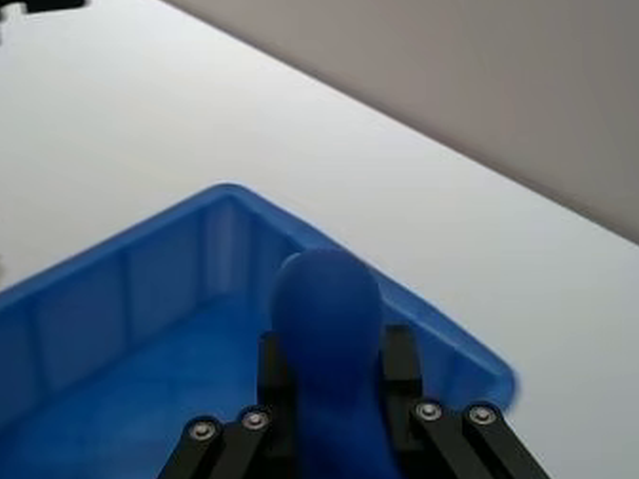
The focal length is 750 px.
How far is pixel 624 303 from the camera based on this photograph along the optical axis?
1.489 ft

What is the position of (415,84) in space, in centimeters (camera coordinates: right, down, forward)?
(7.5, -12.1, 57.7)

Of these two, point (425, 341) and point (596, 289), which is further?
point (596, 289)

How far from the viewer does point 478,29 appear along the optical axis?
52.1 cm

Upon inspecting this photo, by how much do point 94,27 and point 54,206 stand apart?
250mm

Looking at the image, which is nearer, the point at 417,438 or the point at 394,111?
the point at 417,438

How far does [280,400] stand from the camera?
0.156m

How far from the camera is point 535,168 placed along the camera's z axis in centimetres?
54.0

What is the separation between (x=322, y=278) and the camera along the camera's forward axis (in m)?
0.159

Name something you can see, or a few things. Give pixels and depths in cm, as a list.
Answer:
- blue doll (326, 310): 15.7 cm
- box (78, 413): 35.0 cm

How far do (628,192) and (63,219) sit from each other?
368mm

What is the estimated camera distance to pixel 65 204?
0.478 metres

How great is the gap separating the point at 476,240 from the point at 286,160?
145mm

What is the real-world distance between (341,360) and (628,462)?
0.879 feet

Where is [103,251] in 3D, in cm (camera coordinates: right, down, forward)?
(-9.6, 0.5, 33.6)

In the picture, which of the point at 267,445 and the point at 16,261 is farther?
the point at 16,261

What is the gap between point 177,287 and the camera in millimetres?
386

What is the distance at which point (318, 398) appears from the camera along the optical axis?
6.20 inches
